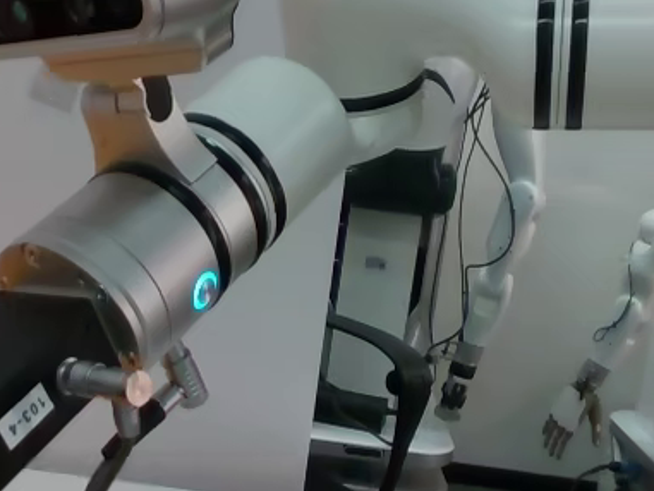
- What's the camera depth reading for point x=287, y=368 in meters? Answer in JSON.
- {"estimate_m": 0.73}
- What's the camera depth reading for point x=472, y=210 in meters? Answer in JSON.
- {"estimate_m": 2.66}
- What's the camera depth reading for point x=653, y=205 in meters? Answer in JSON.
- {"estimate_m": 2.74}
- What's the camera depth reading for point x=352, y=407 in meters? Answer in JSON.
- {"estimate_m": 2.47}
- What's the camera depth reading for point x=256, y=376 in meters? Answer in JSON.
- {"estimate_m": 0.73}
